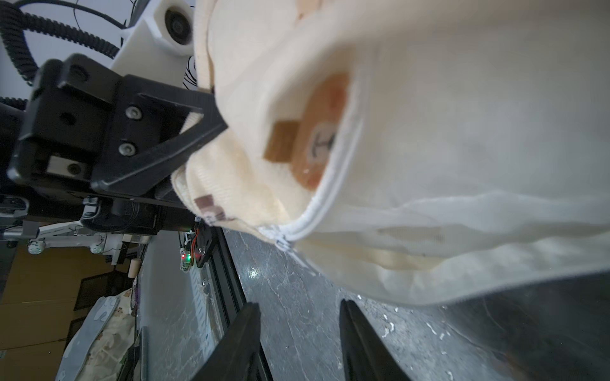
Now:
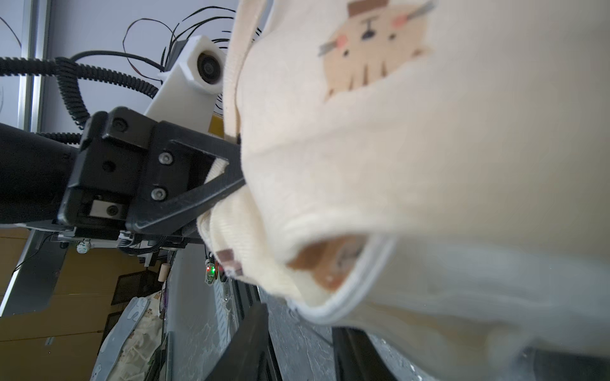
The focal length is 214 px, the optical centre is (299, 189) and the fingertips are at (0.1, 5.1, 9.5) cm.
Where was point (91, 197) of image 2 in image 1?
[47, 153]
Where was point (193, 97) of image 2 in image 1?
[161, 57]
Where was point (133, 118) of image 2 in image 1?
[94, 68]
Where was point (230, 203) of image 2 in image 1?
[207, 150]
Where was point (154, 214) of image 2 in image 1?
[123, 169]
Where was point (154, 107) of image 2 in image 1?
[116, 64]
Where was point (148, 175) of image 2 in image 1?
[114, 130]
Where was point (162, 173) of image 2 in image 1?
[130, 128]
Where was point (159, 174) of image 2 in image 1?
[126, 128]
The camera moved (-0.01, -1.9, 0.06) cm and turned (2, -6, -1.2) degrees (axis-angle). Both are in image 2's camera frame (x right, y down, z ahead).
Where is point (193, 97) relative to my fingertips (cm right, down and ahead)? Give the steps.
Match in image 1: (161, 57)
Lens distortion: small
Corrected for the turn = (161, 57) rotated by (-2, 6, 1.2) degrees = (196, 72)
Disparity in y = 72 - 97 = -25 px
Pixels from centre = 72 - 189 = -117 px
Depth = (focal length * move down - pixels from centre * move ahead) / disparity = (214 * (-1.9) - (-117) * 0.06) / (-25) = (-406.6 - (-7.02)) / (-25) = -399.58 / (-25) = 16.0 cm
Right of the camera ≈ -8.0 cm
Down from the camera ≈ -6.5 cm
Offset = (right, down, depth) - fingertips = (-8.0, -6.5, 16.0) - (0.1, 5.1, 9.5) = (-8.1, -11.6, 6.5) cm
If I closed now, would that point be between the fingertips? no
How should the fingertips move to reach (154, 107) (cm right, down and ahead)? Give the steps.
Match in image 1: (116, 64)
Lens distortion: small
Corrected for the turn = (116, 64) rotated by (-2, 6, 1.2) degrees = (157, 80)
Disparity in y = 80 - 107 = -27 px
Pixels from centre = 80 - 189 = -109 px
Depth = (focal length * move down - pixels from centre * move ahead) / disparity = (214 * (-1.9) - (-109) * 0.06) / (-27) = (-406.6 - (-6.54)) / (-27) = -400.06 / (-27) = 14.8 cm
Right of the camera ≈ -10.1 cm
Down from the camera ≈ -5.4 cm
Offset = (right, down, depth) - fingertips = (-10.1, -5.4, 14.8) - (0.1, 5.1, 9.5) = (-10.2, -10.5, 5.3) cm
If I closed now, would that point be between the fingertips? no
